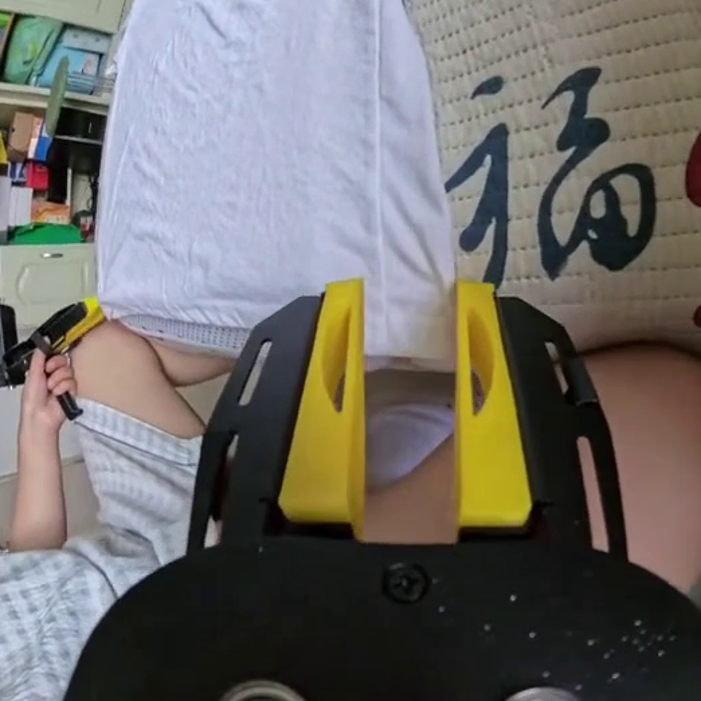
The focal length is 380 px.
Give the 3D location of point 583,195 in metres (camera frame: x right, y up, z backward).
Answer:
(0.116, 0.077, -0.157)

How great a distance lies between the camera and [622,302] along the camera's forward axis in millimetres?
163

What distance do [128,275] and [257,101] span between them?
33.3 cm

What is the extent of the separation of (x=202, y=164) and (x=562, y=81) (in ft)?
1.063

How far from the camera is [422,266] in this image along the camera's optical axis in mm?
228

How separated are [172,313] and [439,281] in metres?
0.323

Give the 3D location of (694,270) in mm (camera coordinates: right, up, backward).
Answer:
(166, 34, -132)

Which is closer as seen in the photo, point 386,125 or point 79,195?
point 386,125

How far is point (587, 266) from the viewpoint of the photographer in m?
0.167

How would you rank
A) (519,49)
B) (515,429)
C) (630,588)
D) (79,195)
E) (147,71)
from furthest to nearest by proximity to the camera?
1. (79,195)
2. (147,71)
3. (519,49)
4. (515,429)
5. (630,588)

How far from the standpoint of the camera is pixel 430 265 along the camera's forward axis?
224 millimetres

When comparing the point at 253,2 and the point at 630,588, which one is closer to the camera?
the point at 630,588

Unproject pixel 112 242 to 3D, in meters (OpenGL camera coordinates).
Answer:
(-0.385, 0.156, -0.534)

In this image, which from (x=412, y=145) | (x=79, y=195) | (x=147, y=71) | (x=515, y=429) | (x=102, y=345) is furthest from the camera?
(x=79, y=195)

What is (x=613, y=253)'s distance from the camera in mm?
156

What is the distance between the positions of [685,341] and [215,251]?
36.4 cm

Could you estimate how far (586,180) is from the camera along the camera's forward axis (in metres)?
0.154

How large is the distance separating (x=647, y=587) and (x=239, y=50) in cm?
42.9

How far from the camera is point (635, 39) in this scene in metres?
0.114

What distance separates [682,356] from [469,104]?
19.0 centimetres

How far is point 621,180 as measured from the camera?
142 millimetres

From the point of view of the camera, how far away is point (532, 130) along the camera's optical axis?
0.166 metres

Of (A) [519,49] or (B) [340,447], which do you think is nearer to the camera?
(B) [340,447]
